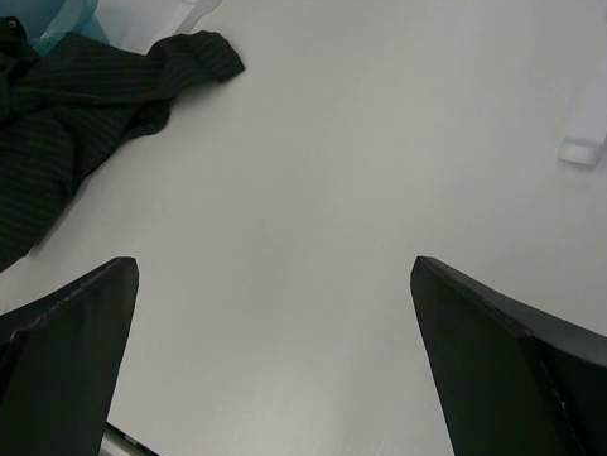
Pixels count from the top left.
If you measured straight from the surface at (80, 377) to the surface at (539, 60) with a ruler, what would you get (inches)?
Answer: 20.2in.
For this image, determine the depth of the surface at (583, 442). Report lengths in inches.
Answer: 2.8in.
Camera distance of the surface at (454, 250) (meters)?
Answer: 0.439m.
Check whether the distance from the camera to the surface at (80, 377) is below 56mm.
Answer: No.
